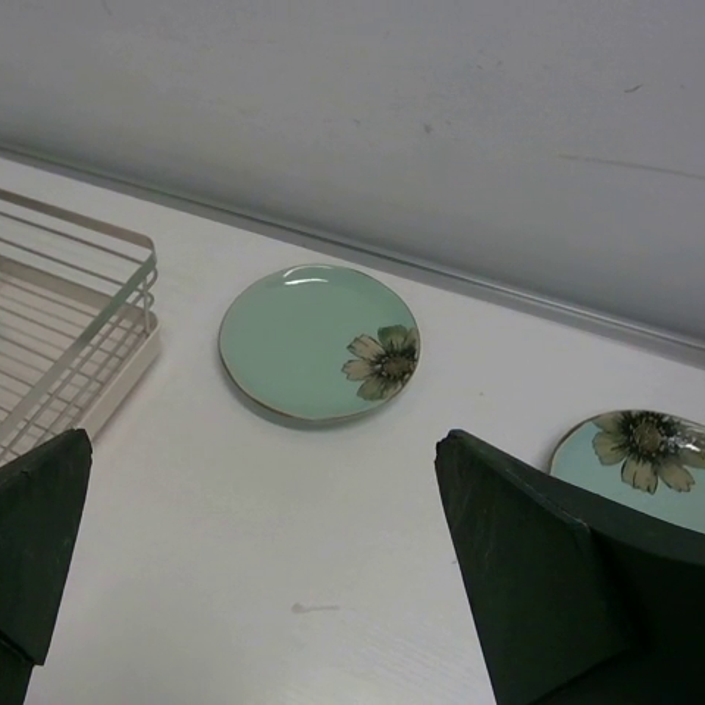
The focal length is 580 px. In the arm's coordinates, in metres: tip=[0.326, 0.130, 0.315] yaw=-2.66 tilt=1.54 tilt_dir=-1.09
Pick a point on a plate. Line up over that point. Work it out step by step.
Plate: pixel (319, 341)
Spot straight below the gripper: (288, 686)
Error right in the image ≈ 0.039 m
Error up in the image ≈ 0.309 m
Image right, in the arm's axes = (cos(yaw), sin(yaw)) = (cos(-2.66), sin(-2.66)) = (-0.886, -0.463)
Image up, in the arm's axes = (-sin(yaw), cos(yaw)) = (0.463, -0.886)
Move = error right * image right + error up * image up = 0.039 * (-0.886, -0.463) + 0.309 * (0.463, -0.886) = (0.109, -0.292) m
Target = tip + move = (0.326, 0.130) + (0.109, -0.292) = (0.435, -0.162) m
Length of the move = sqrt(0.109^2 + (-0.292)^2) = 0.312 m
Lined up already (within 0.02 m)? 0.312 >= 0.02, so no
